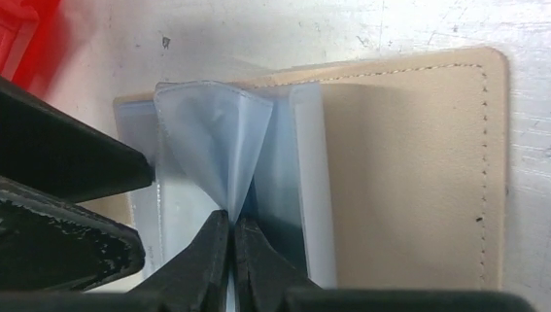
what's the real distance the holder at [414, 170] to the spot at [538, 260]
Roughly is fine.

33 mm

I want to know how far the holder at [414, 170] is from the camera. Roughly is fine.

110 mm

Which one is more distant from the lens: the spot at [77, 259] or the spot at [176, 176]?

The spot at [176, 176]

